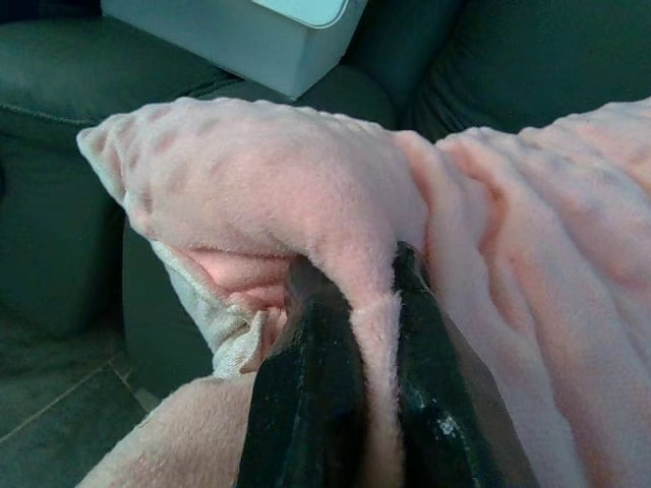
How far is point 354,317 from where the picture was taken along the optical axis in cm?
6.6

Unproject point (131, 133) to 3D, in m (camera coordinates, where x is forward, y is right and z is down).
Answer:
(0.143, -0.070, -0.040)

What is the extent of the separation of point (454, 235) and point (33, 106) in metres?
0.474

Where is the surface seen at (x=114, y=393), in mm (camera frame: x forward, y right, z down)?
(804, -427, 285)

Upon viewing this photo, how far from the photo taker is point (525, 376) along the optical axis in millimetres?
85

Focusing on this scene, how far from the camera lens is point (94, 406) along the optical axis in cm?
77.7

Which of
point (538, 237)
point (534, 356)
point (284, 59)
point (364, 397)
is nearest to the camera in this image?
point (364, 397)

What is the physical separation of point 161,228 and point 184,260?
0.045ft

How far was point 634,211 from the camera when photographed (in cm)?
12.7

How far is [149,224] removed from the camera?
0.127m

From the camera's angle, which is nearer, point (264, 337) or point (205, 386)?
point (205, 386)

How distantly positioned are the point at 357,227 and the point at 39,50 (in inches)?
20.62

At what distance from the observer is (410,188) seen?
107 millimetres

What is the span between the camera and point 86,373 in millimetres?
810

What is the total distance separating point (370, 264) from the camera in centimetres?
7.0

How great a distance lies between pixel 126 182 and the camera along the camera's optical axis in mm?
136

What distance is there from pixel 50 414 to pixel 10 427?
0.184ft

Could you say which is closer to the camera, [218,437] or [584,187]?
[218,437]

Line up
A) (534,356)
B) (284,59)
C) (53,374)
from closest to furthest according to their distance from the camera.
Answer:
(534,356) → (284,59) → (53,374)

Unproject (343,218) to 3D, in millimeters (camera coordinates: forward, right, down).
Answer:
(74, 2, -5)

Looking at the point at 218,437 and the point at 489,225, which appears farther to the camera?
the point at 489,225

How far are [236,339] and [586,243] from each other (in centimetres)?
10.7
